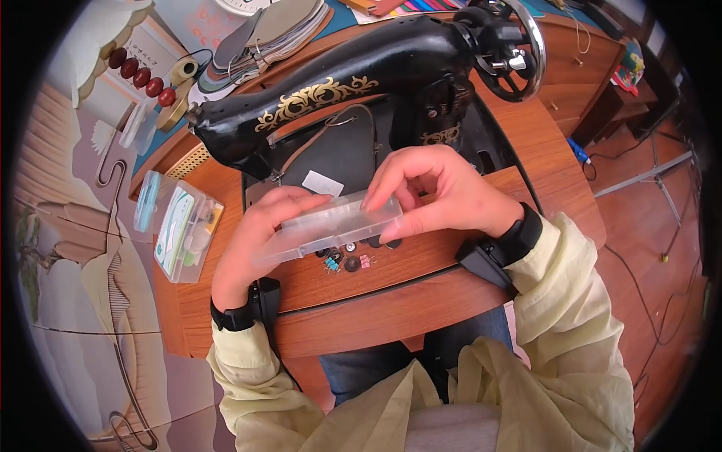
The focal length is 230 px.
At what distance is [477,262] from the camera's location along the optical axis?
21.7 centimetres

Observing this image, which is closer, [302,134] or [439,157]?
[439,157]

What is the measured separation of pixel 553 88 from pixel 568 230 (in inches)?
23.89

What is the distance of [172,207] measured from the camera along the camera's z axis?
307 mm

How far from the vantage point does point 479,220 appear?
0.179 meters

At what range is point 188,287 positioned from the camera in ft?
1.153

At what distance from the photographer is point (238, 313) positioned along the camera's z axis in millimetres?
221

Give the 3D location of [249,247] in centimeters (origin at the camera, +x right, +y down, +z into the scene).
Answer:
(-12.1, 2.3, 21.3)

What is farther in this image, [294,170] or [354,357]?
[354,357]

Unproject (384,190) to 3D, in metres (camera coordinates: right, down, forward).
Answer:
(0.014, -0.027, 0.178)

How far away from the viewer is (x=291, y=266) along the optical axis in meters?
0.310

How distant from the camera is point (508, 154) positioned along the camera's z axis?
0.935 ft

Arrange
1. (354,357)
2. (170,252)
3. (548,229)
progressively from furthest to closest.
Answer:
(354,357), (170,252), (548,229)

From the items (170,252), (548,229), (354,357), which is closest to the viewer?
(548,229)

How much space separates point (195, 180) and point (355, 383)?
0.569 metres

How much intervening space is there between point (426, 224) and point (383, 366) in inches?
14.65

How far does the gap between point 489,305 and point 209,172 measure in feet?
1.845

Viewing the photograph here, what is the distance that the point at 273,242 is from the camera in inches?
8.89

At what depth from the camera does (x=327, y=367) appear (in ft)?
1.411

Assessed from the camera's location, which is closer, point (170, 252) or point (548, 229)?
point (548, 229)

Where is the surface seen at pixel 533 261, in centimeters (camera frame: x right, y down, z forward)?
(15.6, 3.4, 17.4)

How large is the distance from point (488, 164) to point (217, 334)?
1.431 ft

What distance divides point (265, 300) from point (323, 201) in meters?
0.141
